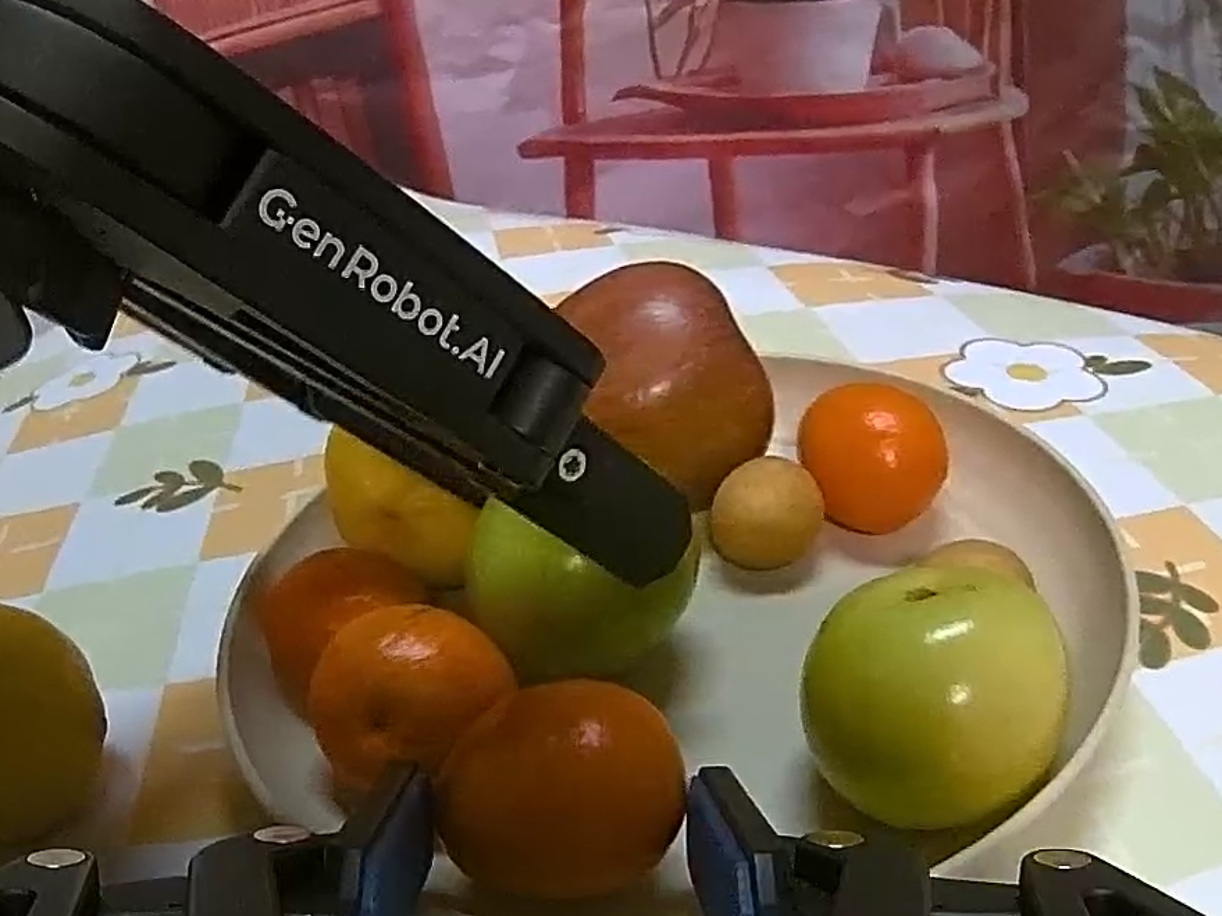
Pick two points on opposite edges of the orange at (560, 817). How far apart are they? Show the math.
Physical span ≈ 3.1 cm
Opposite edges: (560, 681), (560, 900)
Span in the image = 900 - 681 = 219 px
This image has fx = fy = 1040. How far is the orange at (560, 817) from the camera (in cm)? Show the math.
Distance from the camera = focal length × physical span / span in the image = 1040 × 3.1 / 219 = 14.7 cm
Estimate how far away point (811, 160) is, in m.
0.840
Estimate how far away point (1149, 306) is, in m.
0.926
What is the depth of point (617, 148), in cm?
83.0
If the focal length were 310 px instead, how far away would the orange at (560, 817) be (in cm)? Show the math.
Distance from the camera = focal length × physical span / span in the image = 310 × 3.1 / 219 = 4.4 cm
